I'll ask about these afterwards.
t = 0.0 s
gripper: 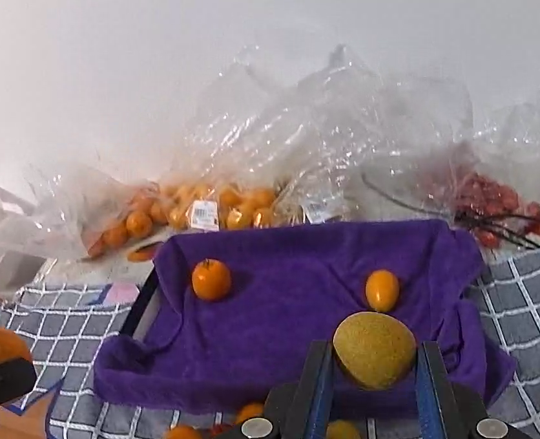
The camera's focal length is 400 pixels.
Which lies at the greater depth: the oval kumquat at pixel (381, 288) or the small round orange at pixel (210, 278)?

the small round orange

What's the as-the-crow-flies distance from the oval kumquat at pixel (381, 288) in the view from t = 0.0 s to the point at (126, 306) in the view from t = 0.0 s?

about 294 millimetres

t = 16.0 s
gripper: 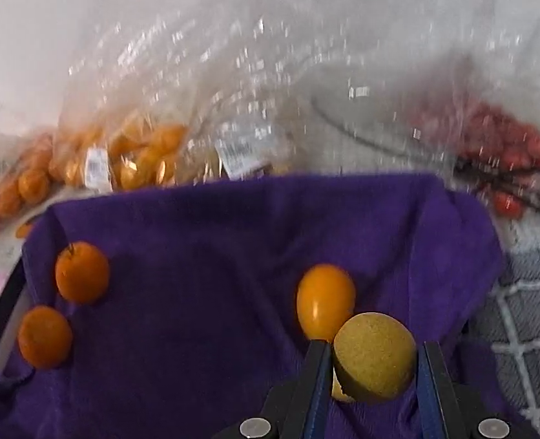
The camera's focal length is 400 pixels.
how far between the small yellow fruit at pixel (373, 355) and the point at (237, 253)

about 168 millimetres

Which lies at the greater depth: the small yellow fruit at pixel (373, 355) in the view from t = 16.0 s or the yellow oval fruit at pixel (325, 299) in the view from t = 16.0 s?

the yellow oval fruit

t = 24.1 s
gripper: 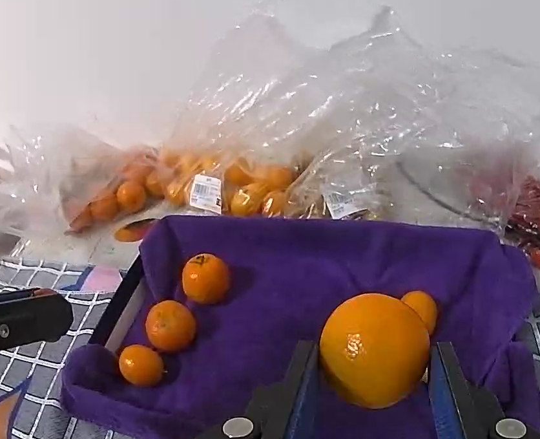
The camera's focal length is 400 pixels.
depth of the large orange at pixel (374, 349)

about 99 millimetres

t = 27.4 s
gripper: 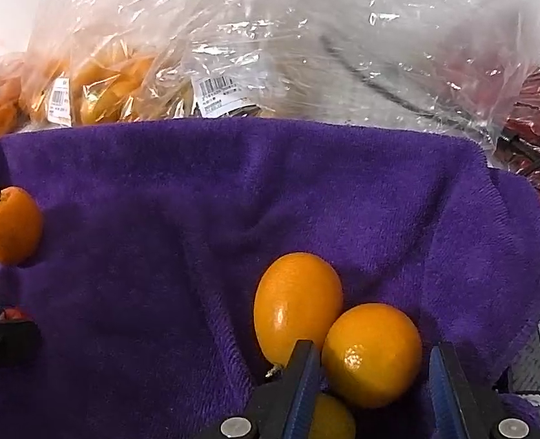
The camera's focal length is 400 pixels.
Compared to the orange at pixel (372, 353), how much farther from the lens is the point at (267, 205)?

about 80 millimetres

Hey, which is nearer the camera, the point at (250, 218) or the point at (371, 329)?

the point at (371, 329)

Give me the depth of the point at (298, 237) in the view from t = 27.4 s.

about 176 millimetres

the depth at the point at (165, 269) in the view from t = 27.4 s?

about 179 millimetres

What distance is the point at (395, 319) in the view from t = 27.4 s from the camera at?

about 116 millimetres

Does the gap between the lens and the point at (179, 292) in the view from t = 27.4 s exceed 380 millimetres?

no

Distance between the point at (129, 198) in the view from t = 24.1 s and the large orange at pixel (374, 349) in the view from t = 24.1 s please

about 440 millimetres

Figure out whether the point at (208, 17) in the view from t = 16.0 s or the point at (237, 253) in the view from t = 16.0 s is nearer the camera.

the point at (237, 253) in the view from t = 16.0 s

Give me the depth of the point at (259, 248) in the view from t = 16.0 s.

about 261 millimetres

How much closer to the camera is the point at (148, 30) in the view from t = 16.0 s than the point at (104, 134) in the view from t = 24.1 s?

252 millimetres

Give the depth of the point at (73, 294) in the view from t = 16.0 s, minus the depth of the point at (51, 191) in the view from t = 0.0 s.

-189 millimetres

